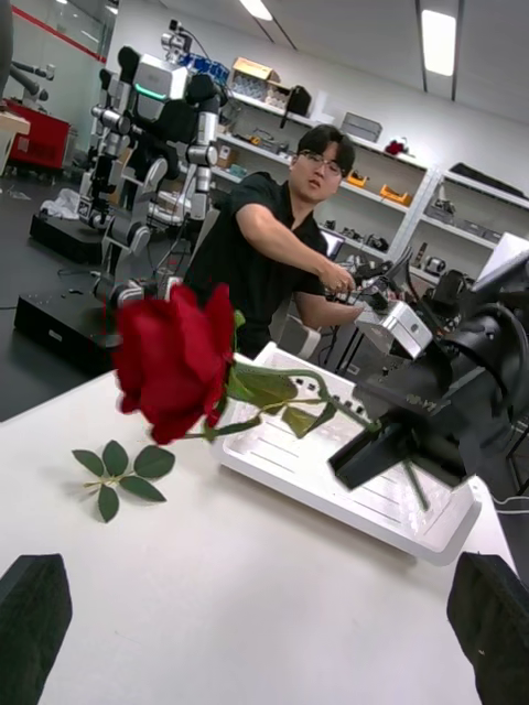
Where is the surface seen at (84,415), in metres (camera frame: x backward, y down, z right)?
(-0.609, 0.089, -0.251)

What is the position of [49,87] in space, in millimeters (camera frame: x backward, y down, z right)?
(-5482, -3412, -2732)

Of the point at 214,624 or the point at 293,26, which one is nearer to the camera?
the point at 214,624

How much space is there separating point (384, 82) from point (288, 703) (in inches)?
248.33

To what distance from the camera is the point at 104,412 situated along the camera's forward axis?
24.94 inches

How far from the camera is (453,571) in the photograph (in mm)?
604

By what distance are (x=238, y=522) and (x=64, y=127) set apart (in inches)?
270.10

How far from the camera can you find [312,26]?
4856 mm

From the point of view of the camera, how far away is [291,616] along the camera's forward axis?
1.460ft

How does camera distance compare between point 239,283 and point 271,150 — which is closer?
point 239,283

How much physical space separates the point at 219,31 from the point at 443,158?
140.42 inches

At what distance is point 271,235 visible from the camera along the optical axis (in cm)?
120.1

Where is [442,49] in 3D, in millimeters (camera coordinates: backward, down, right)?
(-4064, -2897, 1715)

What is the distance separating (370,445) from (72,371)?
202.0 cm

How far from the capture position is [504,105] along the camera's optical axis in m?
4.662

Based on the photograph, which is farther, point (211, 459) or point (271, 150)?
point (271, 150)

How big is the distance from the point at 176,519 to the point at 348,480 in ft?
0.875

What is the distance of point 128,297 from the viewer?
2330 millimetres

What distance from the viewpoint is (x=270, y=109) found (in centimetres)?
561.5

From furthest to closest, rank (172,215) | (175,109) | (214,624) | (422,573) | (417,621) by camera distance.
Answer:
(172,215) > (175,109) > (422,573) > (417,621) > (214,624)

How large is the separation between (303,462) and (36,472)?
0.389 meters

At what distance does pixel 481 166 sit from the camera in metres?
5.019

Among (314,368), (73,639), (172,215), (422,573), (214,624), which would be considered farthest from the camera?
(172,215)
